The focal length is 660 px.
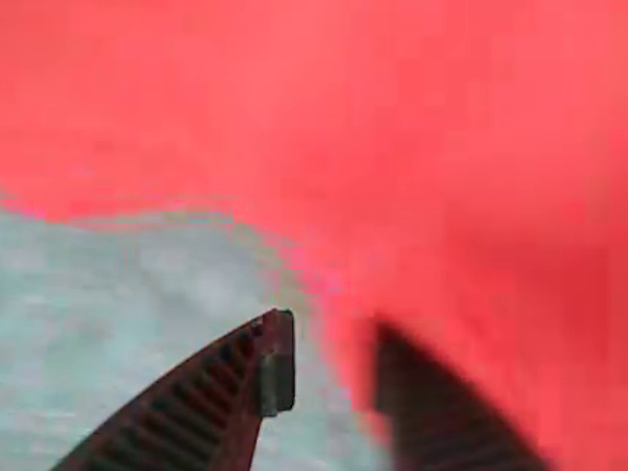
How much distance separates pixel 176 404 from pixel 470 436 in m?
0.04

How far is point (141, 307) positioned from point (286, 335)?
8.1 cm

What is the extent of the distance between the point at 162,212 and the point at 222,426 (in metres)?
0.09

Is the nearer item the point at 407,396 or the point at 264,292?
the point at 407,396

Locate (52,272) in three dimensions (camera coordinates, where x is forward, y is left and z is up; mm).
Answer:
(190, 73, -10)

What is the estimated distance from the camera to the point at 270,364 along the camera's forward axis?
0.384ft

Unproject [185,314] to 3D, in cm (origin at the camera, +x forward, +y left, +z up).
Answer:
(19.5, 3.7, -2.3)

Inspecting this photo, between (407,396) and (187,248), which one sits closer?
(407,396)

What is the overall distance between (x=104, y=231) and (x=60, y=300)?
26mm

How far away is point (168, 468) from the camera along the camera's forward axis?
9.0 centimetres

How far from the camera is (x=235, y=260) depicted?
0.615 feet

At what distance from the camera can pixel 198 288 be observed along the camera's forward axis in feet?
0.63

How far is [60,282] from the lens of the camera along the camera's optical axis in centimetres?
19.1

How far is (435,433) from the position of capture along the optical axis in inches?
3.81

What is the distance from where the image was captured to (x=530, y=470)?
0.09 meters

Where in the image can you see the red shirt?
(518, 165)

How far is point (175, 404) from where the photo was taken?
103 mm

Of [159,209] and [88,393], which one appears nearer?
[159,209]
